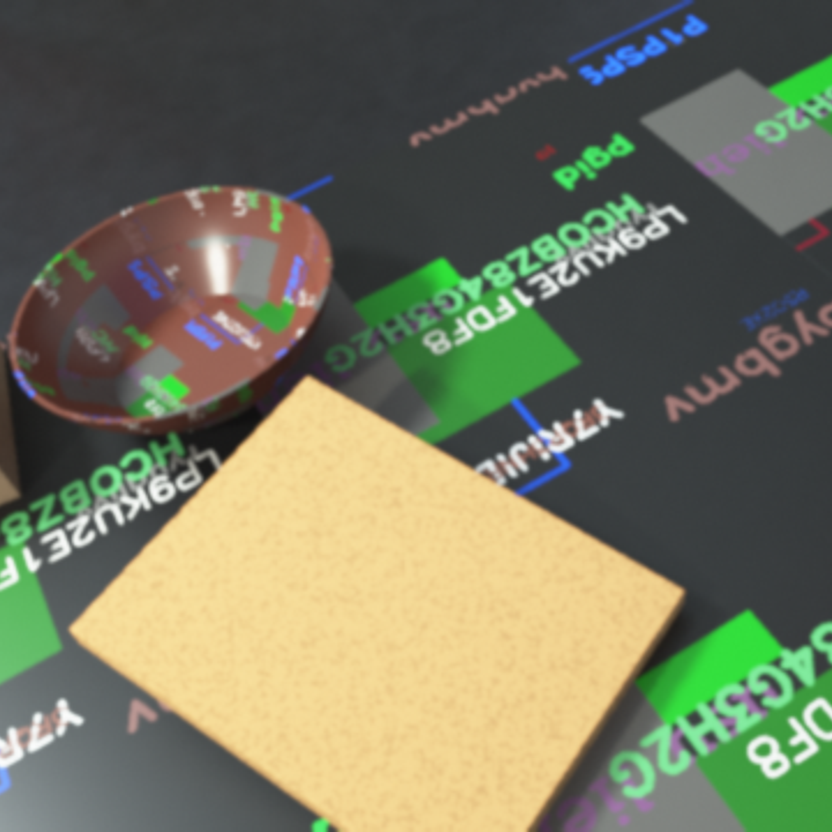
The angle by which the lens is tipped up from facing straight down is 43°.
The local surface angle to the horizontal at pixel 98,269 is 58°.
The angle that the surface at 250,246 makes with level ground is 52°.
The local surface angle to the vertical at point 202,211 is 27°.
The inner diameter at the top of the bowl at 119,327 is 5 inches.
